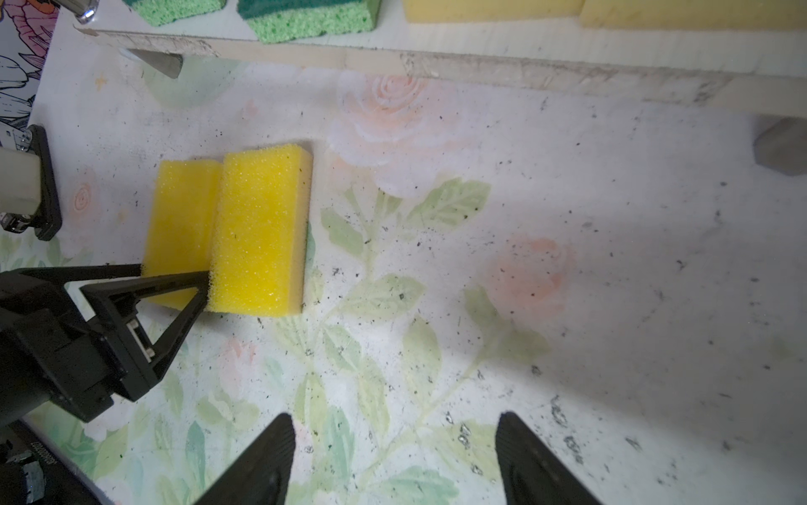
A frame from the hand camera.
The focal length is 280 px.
Prompt: Moving the yellow sponge seen at (262,218) and the green sponge seen at (278,19) only sideways so that one eclipses the other as seen from the camera, which does the eclipsing, the yellow sponge seen at (262,218) or the green sponge seen at (278,19)?
Response: the green sponge

Prompt: If arms enter from the left and right edges of the photo and the nearer arm always does the grasp, should the right arm take the yellow sponge seen at (262,218)?
Response: no

